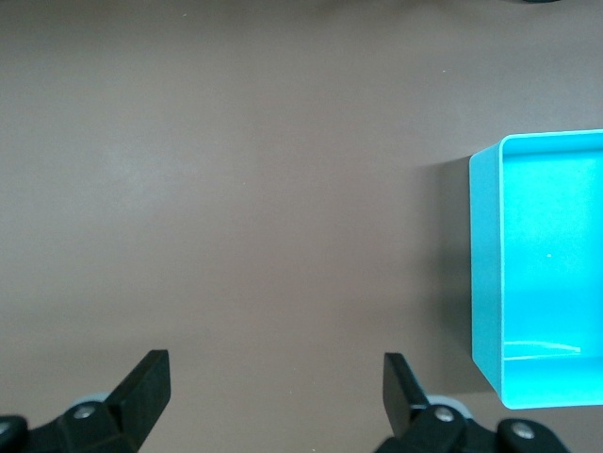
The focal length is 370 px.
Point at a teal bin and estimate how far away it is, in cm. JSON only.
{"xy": [537, 183], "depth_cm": 50.6}
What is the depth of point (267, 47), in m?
0.500
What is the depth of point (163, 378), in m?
0.145
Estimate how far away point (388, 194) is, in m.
0.512
